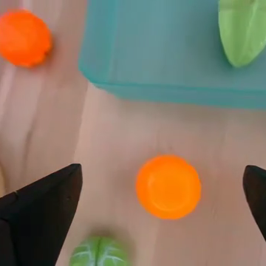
1. How far to the side of the end effector does the orange fruit near (168,186) lie in centimetres? Number only. Positive means left.
-1.1
2. up or down, tool frame, gripper line to the orange fruit near (168,186), how far
Report lengths in centimetres. Number only. Use signs: + is up.
-4.0
